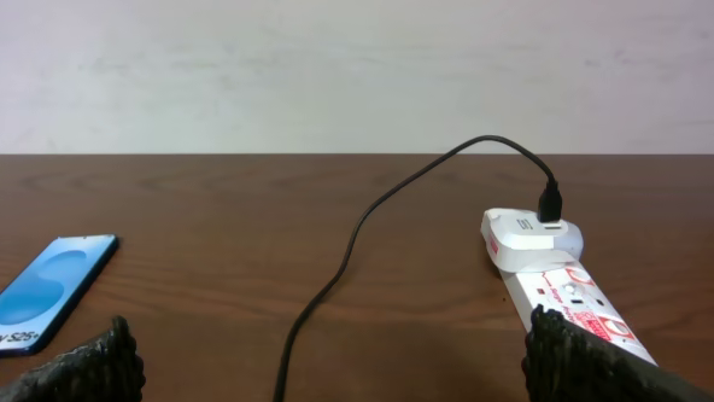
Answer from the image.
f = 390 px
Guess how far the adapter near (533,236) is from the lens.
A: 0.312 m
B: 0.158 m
A

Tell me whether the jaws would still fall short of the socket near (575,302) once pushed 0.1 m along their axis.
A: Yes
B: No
A

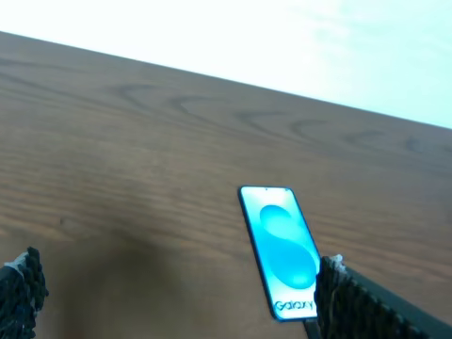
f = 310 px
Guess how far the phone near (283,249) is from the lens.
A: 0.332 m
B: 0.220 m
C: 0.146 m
A

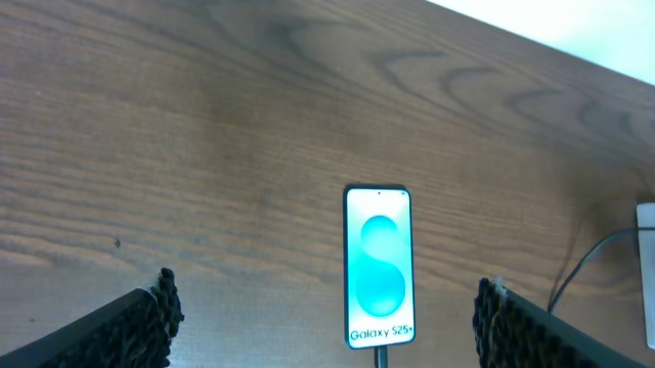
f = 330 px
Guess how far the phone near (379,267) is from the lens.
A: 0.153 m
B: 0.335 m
B

